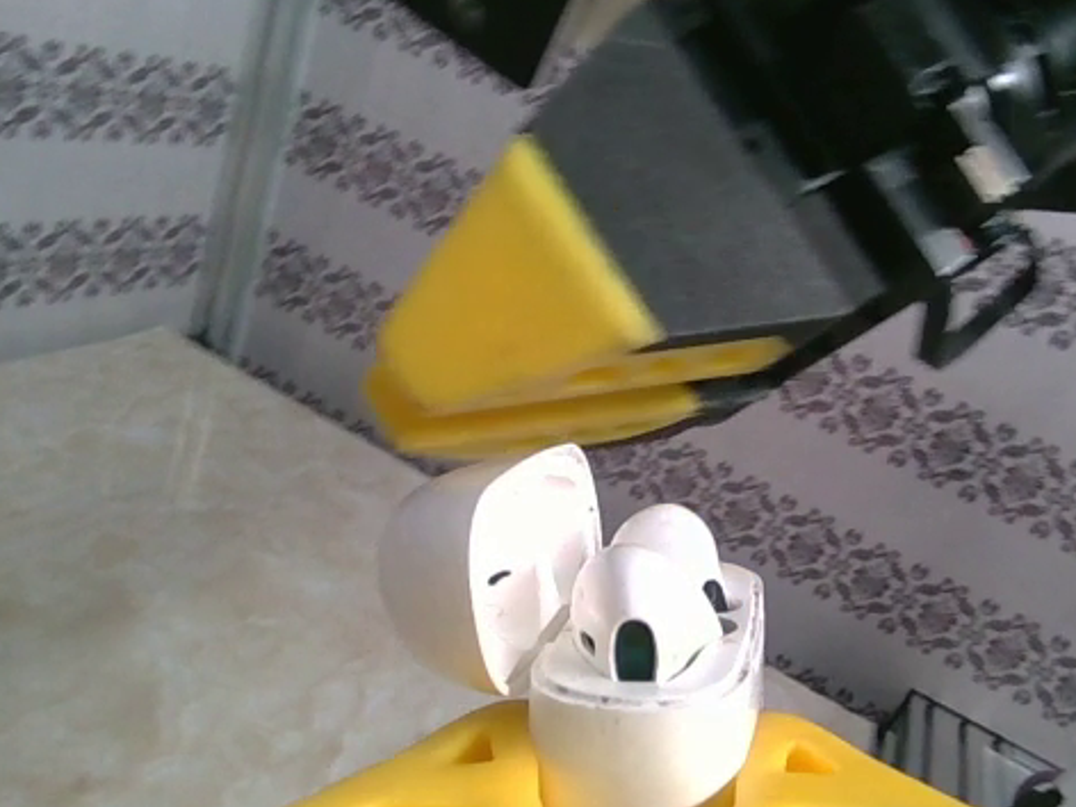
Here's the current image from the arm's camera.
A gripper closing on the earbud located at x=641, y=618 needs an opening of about 12 millimeters.
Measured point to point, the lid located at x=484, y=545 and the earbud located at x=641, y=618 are 16 millimeters apart.
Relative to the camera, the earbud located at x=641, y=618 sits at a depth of 79 millimeters.
